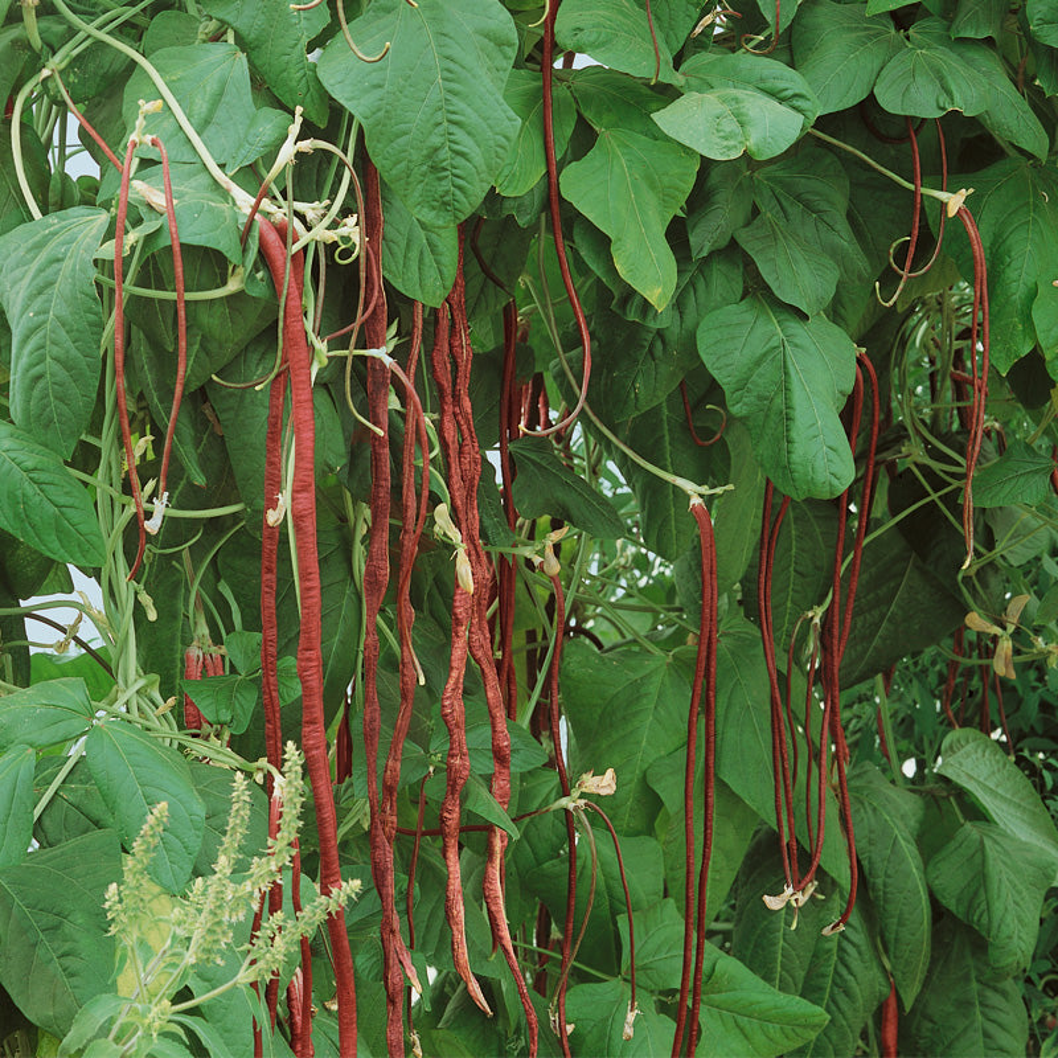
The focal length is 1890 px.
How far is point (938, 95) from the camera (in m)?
1.003
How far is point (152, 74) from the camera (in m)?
0.887
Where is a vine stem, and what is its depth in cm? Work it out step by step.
Location: (882, 168)
Opposite edges: (808, 130), (950, 201)
Apparent size = √((950 − 808)² + (201 − 130)²) = 159 px
True size ≈ 8.6 cm
Distance = focal length × true size ÷ apparent size = 1890 × 8.6 ÷ 159 = 102.2 cm
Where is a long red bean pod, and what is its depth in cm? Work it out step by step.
Location: (482, 640)
Opposite edges: (462, 237), (534, 1050)
Apparent size = √((534 − 462)² + (1050 − 237)²) = 816 px
True size ≈ 41.3 cm
Distance = focal length × true size ÷ apparent size = 1890 × 41.3 ÷ 816 = 95.7 cm
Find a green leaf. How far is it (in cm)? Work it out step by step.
Location: (757, 739)
Opposite edges: (720, 634), (839, 882)
Apparent size = √((839 − 720)² + (882 − 634)²) = 275 px
True size ≈ 17.1 cm
Distance = focal length × true size ÷ apparent size = 1890 × 17.1 ÷ 275 = 117.5 cm
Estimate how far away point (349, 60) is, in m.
0.883
